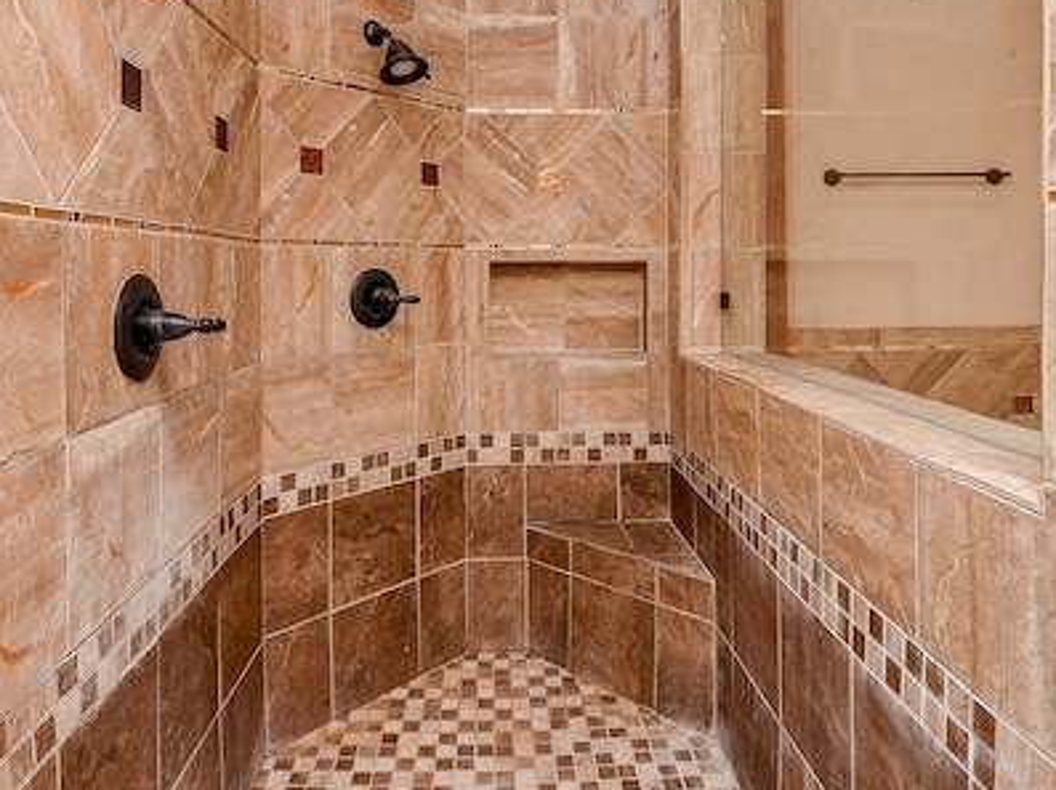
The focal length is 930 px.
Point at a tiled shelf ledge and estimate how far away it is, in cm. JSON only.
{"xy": [903, 424], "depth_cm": 129.0}
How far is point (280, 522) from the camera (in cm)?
182.2
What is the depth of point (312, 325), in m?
1.872
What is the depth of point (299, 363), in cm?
185.2
